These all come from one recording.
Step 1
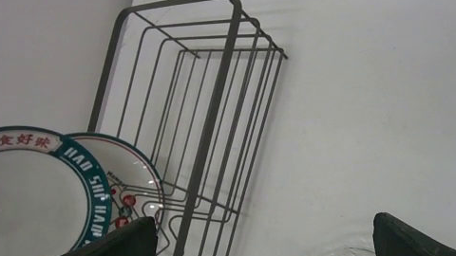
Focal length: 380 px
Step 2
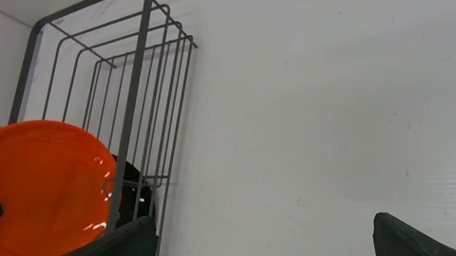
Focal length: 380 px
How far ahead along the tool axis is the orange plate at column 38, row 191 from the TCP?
15.0 centimeters
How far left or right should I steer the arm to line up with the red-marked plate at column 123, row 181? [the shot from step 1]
Left 19.4 centimeters
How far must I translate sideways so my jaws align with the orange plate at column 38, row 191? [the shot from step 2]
Left 23.7 centimeters
